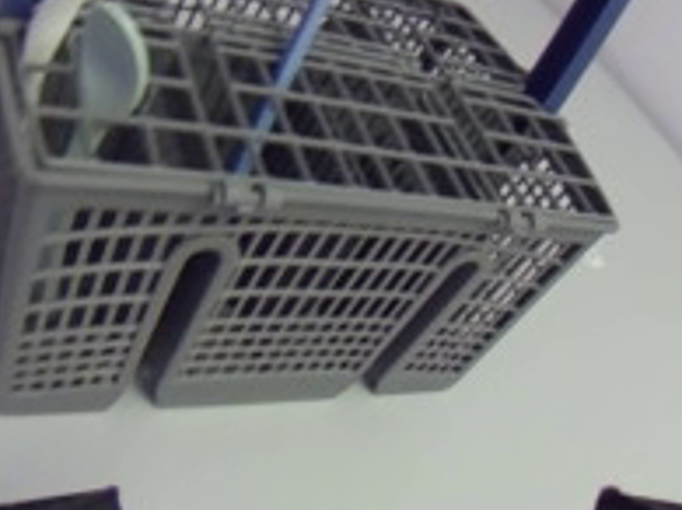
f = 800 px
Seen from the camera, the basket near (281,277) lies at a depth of 9.9 in.
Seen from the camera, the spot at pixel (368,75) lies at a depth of 10.9 in.
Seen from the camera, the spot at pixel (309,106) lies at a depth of 9.8 in.
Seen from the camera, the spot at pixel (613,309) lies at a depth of 19.0 in.
